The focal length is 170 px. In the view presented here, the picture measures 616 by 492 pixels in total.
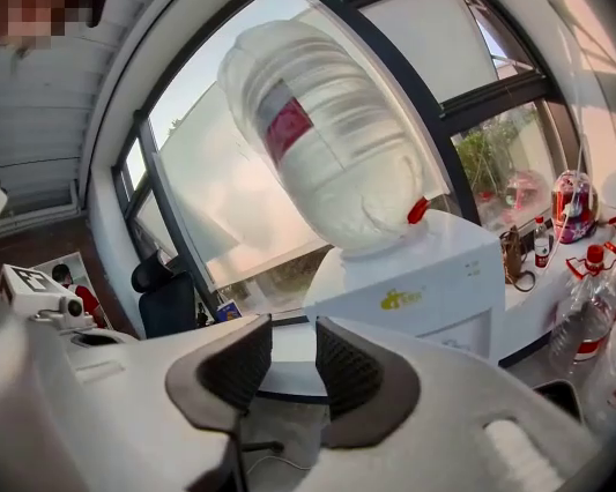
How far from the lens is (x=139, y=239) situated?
1465 millimetres

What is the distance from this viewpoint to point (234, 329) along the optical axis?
0.074 m

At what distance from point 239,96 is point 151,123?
1.693 meters

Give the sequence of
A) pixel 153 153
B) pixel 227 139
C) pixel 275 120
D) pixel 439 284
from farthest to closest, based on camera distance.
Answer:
1. pixel 153 153
2. pixel 227 139
3. pixel 275 120
4. pixel 439 284

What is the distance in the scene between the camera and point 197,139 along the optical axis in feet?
3.012

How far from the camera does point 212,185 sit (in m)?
0.990

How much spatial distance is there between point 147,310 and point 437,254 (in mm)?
1277

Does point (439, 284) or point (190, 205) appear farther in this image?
point (190, 205)

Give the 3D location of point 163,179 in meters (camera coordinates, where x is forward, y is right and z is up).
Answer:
(1.088, -1.169, 0.531)

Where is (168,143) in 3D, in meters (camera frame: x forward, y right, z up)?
(1.004, -1.106, 0.810)

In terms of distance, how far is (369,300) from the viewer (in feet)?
0.740

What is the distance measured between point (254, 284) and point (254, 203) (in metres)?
0.663

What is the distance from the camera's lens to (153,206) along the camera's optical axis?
131.4 centimetres

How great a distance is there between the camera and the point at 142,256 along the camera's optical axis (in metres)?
1.464

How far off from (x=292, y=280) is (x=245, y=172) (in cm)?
75.1

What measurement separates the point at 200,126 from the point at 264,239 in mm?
886

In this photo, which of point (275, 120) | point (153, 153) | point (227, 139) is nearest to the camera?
point (275, 120)

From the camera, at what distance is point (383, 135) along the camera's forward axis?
0.664 ft

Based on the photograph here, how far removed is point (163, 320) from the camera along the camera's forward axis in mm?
717

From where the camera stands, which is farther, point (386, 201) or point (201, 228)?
point (201, 228)

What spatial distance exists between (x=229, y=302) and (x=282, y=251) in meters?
0.510

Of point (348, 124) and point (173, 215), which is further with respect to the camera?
point (173, 215)

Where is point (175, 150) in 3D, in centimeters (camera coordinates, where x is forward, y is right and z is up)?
(100.4, -100.9, 72.5)
